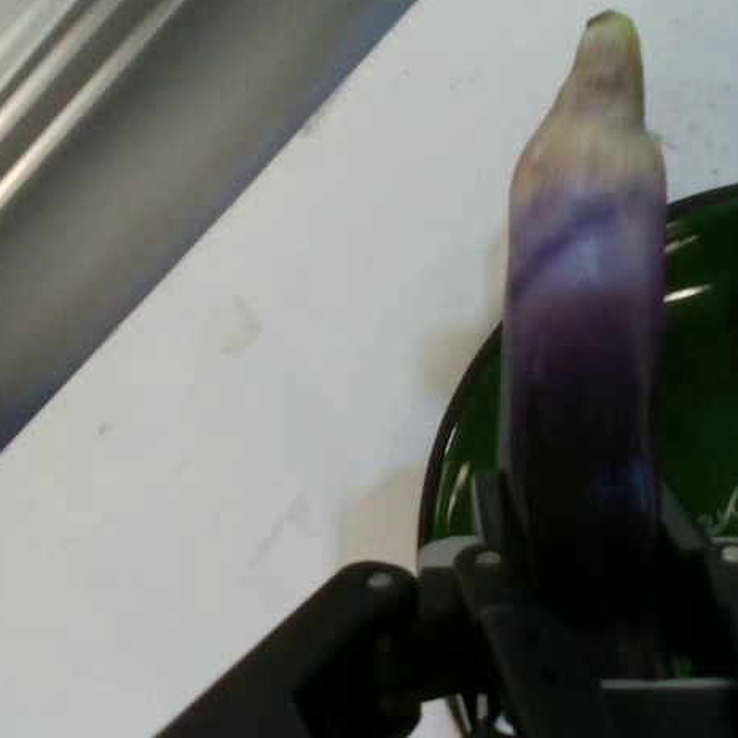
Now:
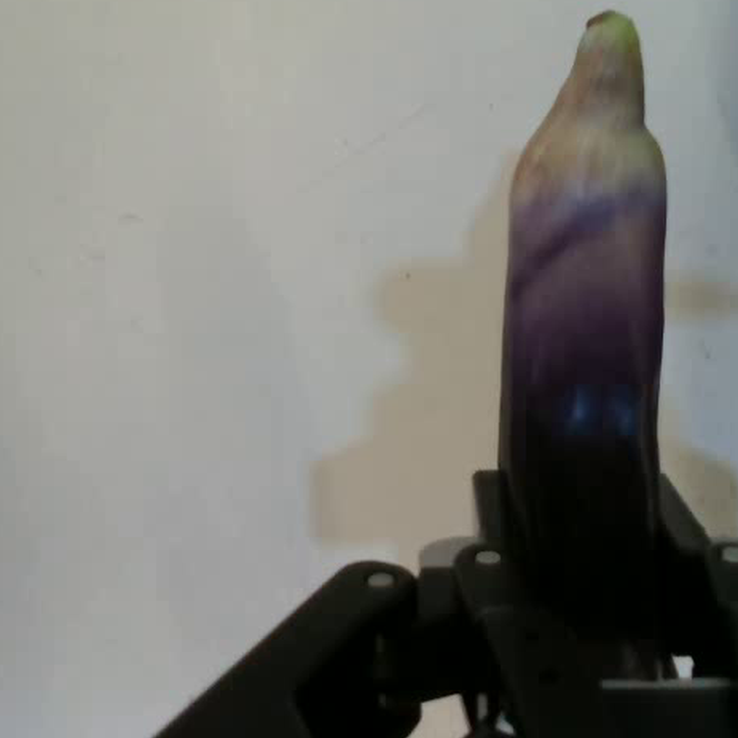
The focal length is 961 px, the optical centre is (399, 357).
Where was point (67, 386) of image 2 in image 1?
out of view
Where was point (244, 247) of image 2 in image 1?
out of view
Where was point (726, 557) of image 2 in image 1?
on the gripper
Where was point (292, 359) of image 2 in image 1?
out of view
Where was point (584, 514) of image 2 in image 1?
moved
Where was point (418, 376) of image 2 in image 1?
out of view
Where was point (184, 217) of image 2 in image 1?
out of view
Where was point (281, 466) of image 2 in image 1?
out of view
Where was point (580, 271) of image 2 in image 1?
moved
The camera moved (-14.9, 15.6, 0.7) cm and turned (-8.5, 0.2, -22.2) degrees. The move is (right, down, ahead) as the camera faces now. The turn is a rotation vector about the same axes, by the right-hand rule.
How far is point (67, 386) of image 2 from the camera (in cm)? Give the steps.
Same point in image 1: out of view, so can't triangulate
Depth ≈ 38.5 cm
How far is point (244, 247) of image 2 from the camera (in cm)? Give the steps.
Same point in image 1: out of view, so can't triangulate
Depth ≈ 37.0 cm
